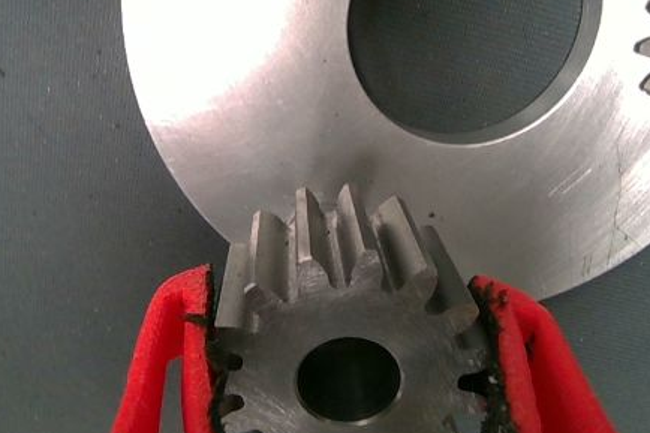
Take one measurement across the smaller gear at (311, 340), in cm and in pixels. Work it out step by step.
Physical size ≈ 3.7 cm
Endpoints: (219, 347), (477, 329)
Size in the image = √((477 - 219)² + (347 - 329)²) = 259 px
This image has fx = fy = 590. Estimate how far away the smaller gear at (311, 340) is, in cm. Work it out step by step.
Distance from the camera = focal length · physical size / size in the image = 590 · 3.7 / 259 = 8.4 cm
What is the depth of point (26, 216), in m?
0.135
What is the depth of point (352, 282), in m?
0.078
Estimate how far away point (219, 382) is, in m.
0.079
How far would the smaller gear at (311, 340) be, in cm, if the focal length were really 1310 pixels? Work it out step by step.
Distance from the camera = focal length · physical size / size in the image = 1310 · 3.7 / 259 = 18.7 cm
